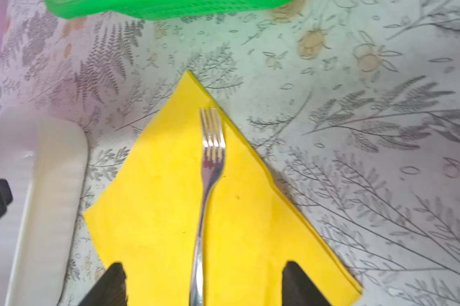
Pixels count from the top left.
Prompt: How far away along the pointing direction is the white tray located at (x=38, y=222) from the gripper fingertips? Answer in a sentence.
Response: Only counting the approach direction, the white tray located at (x=38, y=222) is forward of the fingertip plane by 157 mm.

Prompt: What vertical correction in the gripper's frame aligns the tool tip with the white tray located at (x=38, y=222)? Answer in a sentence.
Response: The up/down offset of the white tray located at (x=38, y=222) from the tool axis, in the tool frame, is 135 mm down.

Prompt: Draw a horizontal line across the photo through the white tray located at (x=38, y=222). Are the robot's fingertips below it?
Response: Yes.

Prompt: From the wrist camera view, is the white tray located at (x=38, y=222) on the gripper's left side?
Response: yes

